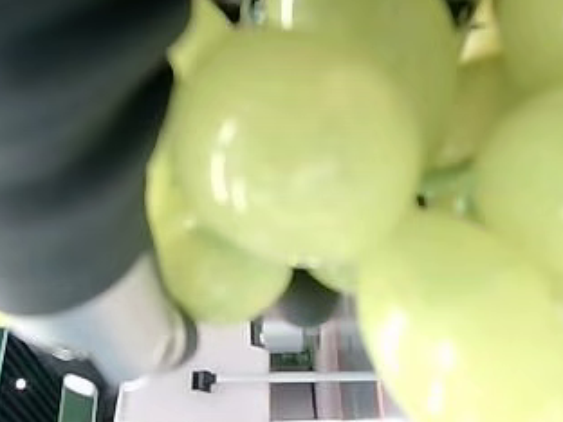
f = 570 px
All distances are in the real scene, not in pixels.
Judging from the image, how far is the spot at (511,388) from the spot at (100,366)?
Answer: Straight line: 0.060 meters.
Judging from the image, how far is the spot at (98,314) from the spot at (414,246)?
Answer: Straight line: 0.046 meters.
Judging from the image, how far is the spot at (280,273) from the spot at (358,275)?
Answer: Straight line: 0.017 meters.
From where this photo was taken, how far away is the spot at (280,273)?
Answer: It's 0.094 meters away.
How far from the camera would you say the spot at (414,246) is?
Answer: About 0.076 meters.
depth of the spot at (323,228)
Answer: 0.072 meters or so.
